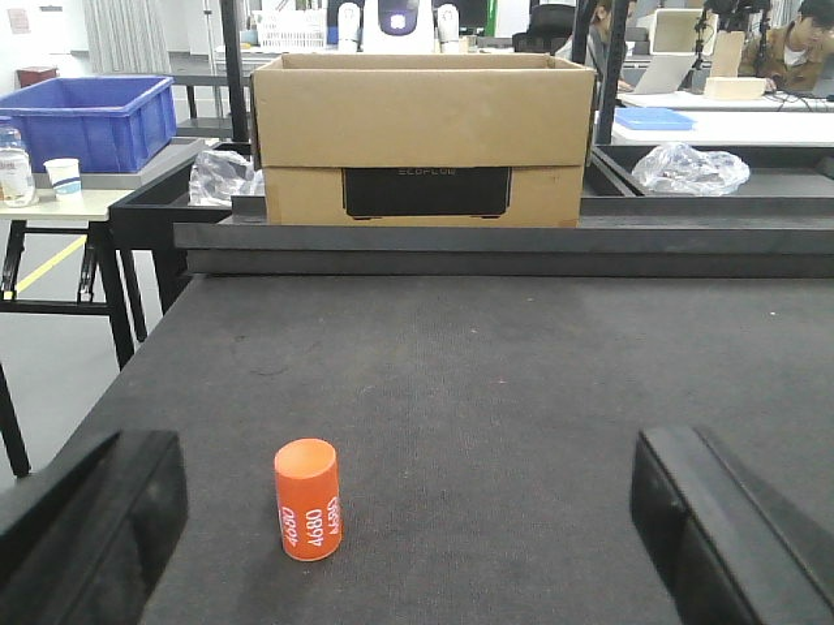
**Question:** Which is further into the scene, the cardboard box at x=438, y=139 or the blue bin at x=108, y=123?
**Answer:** blue bin

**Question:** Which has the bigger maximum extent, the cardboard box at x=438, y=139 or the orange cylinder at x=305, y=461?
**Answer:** cardboard box

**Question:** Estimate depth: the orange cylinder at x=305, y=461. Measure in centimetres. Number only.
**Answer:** 46.6

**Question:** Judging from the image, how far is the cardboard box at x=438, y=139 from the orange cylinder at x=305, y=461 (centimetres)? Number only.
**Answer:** 56.1

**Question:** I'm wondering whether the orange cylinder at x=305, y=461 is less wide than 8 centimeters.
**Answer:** yep

